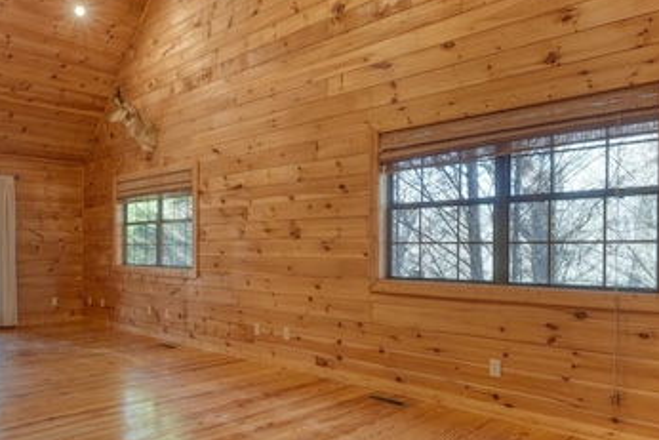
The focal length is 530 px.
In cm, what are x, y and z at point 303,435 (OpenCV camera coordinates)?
(-17, 129, 310)

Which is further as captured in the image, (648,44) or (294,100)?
(294,100)

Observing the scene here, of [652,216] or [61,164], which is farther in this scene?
[61,164]

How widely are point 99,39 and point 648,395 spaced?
6326 millimetres

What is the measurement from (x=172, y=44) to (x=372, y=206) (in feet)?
11.1

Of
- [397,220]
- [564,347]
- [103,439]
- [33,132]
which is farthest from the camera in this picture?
[33,132]

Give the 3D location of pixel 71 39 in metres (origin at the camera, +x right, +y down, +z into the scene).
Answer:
(-3.05, -2.12, 6.04)

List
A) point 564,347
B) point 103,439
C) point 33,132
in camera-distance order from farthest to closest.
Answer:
1. point 33,132
2. point 564,347
3. point 103,439

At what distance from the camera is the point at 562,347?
340 cm

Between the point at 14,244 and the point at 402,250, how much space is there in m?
5.70

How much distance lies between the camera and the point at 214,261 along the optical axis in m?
5.57

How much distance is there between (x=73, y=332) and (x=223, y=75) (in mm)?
3903

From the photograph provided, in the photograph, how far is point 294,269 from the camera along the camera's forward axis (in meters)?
4.82

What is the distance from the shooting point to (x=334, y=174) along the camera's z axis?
14.9 ft

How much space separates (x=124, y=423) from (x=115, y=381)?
1.13m

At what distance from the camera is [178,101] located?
602 centimetres

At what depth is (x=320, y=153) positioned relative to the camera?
463 centimetres

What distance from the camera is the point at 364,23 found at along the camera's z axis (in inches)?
174

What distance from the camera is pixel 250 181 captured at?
521cm

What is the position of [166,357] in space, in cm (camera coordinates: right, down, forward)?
(-169, 141, 519)

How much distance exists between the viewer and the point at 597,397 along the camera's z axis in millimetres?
3262

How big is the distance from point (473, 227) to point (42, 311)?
6349 millimetres

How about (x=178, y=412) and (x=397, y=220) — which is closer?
(x=178, y=412)
